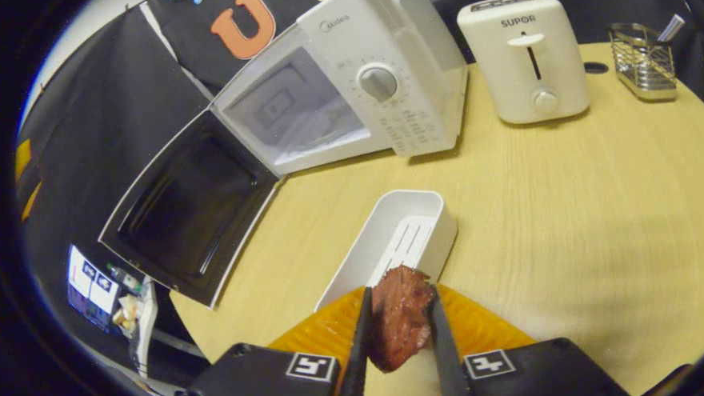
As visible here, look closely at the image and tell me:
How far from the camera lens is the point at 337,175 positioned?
0.43 metres

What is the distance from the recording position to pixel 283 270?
344mm

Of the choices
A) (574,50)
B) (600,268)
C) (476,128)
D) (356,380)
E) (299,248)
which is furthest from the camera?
(299,248)

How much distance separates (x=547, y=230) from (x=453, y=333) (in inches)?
5.87

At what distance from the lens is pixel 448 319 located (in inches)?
3.82

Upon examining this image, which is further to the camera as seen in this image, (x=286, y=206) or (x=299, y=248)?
(x=286, y=206)

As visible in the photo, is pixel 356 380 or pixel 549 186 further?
pixel 549 186

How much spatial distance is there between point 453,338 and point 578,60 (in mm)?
319

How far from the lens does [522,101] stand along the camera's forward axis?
0.730ft

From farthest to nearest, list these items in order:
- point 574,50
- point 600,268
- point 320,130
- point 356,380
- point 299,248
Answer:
1. point 320,130
2. point 299,248
3. point 574,50
4. point 600,268
5. point 356,380

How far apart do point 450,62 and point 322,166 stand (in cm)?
31.2

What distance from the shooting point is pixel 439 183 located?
284 millimetres

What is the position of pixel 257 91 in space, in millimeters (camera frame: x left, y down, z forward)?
(165, -196, 375)

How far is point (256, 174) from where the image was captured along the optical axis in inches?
20.12

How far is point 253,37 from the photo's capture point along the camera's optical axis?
2.294ft

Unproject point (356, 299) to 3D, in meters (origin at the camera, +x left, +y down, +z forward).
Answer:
(-0.001, 0.062, 0.128)

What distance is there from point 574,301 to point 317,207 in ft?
1.18

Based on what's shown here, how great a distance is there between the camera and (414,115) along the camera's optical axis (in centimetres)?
26.1

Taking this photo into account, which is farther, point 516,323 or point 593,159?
point 593,159

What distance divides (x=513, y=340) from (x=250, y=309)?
0.36m

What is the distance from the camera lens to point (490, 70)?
0.22 m

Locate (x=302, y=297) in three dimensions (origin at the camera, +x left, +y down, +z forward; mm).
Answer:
(63, 135, 286)

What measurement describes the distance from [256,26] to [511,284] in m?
1.02
